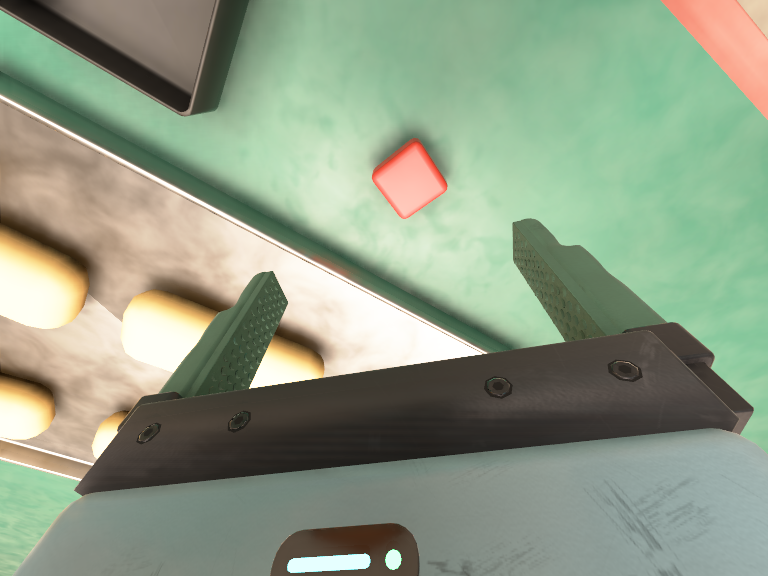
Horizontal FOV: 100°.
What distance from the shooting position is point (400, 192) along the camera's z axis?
276mm

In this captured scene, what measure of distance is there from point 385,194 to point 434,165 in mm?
47

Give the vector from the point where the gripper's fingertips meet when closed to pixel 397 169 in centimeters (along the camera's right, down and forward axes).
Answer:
(0.8, -8.7, 11.3)

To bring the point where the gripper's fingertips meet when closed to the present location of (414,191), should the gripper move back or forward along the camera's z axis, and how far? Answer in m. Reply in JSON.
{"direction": "forward", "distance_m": 0.123}

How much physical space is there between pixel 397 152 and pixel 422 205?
4.8 centimetres

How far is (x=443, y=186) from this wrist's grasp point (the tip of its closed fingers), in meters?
0.15

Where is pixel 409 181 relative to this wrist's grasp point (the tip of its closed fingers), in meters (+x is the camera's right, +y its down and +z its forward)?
(0.018, -0.079, 0.118)

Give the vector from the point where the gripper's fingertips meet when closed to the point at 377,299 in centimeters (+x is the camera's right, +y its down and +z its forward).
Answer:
(-1.0, 2.3, 20.9)

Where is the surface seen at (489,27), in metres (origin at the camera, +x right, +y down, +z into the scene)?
(0.077, -0.190, 0.236)

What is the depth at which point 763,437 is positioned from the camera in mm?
492

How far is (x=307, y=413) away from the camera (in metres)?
0.06

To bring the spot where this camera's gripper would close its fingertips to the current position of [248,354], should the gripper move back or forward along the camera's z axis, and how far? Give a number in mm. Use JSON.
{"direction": "back", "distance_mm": 30}

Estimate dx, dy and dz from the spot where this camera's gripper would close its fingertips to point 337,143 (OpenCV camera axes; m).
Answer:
(-0.044, -0.115, 0.130)

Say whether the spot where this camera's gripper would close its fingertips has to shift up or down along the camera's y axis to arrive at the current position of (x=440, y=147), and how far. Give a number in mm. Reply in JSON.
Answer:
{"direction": "up", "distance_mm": 112}

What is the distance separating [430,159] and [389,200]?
47 millimetres

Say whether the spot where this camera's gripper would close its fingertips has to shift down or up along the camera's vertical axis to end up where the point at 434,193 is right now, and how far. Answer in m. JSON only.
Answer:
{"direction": "up", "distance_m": 0.070}

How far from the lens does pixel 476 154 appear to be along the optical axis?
0.931 ft

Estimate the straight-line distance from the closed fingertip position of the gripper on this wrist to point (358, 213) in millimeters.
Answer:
177

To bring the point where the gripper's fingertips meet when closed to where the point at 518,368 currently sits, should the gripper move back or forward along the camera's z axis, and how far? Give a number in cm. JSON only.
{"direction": "back", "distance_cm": 9.3}

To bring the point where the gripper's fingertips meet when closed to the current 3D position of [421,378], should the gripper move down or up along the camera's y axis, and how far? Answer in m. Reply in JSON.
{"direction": "down", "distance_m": 0.028}
